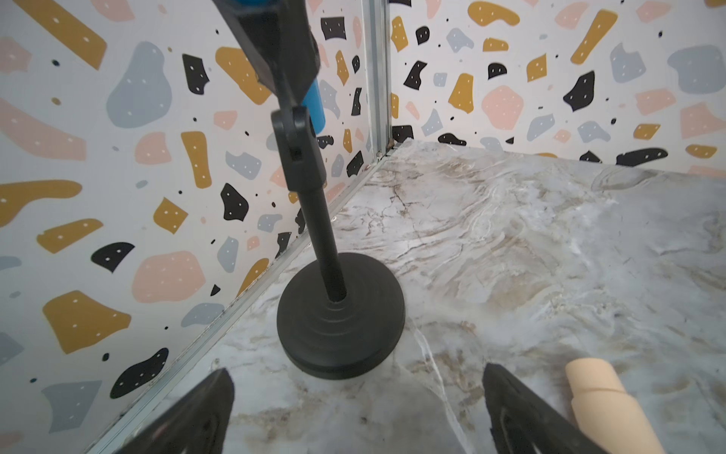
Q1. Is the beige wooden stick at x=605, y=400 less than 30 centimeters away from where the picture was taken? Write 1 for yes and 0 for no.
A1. 1

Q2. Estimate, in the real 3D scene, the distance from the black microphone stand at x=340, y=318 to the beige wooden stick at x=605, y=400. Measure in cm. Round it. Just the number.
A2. 17

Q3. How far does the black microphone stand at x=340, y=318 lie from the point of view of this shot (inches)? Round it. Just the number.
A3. 8

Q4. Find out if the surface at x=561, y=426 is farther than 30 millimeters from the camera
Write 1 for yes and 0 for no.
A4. 1

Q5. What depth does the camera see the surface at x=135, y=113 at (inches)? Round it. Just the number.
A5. 8

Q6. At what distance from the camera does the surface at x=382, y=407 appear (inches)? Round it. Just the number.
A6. 7

